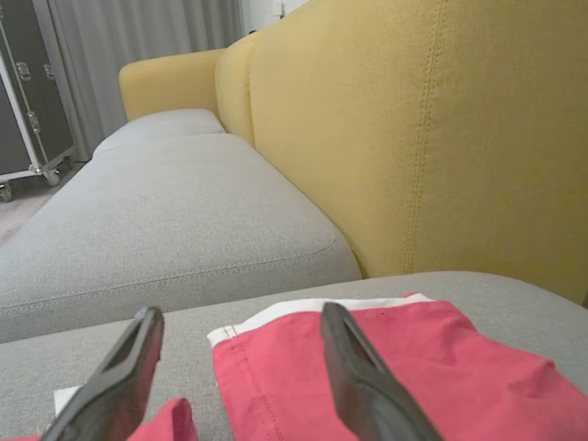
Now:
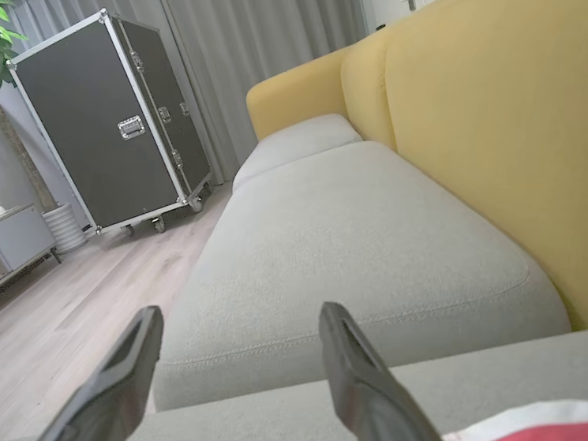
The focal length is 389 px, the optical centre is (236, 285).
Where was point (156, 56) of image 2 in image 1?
[21, 6]
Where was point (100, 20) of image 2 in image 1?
out of view
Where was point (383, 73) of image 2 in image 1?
[248, 72]
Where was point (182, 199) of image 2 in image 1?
[36, 168]
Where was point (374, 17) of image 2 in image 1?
[250, 26]
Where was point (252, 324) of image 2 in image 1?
[78, 270]
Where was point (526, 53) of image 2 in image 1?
[348, 48]
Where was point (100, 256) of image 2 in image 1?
out of view
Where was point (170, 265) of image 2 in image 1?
[12, 236]
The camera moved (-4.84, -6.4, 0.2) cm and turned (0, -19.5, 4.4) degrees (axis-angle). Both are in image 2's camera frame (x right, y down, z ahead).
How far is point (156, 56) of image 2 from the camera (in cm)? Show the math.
In image 1: (21, 6)
Lens distortion: too large to triangulate
Depth ≈ 272.2 cm
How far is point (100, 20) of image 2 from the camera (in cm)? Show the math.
In image 1: out of view, so can't triangulate
Depth ≈ 212.9 cm
